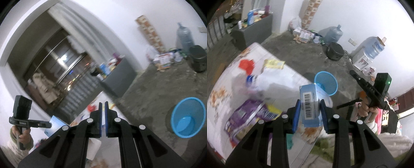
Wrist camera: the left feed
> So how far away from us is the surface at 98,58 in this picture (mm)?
1414
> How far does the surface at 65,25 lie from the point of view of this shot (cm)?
107.9
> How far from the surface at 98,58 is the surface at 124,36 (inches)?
24.0
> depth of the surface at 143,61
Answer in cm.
124.0
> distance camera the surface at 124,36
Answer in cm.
108.2
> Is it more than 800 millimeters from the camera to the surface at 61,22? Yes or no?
yes
